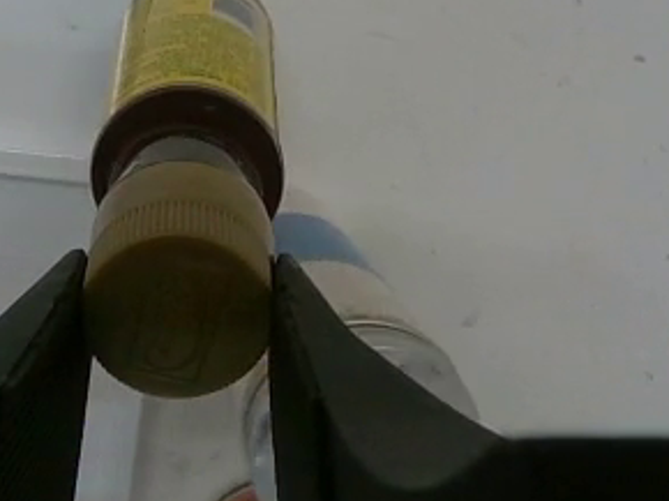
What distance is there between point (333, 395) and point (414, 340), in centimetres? 13.8
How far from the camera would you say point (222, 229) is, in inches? 5.0
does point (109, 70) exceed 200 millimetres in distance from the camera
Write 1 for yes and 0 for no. 1
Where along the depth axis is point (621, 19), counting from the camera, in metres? 0.366
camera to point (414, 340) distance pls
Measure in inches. 8.9
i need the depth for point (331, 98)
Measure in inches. 13.7
